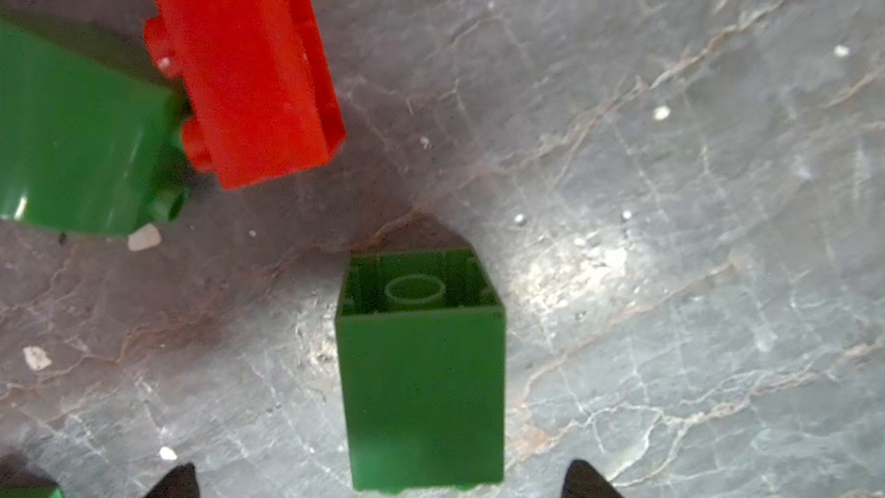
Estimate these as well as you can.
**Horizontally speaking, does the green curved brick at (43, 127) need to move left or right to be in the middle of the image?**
right

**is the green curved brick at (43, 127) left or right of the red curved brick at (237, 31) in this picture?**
left

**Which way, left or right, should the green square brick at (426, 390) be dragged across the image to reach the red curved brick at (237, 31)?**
left

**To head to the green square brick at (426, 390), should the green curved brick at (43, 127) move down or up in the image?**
down

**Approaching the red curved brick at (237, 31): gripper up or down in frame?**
up

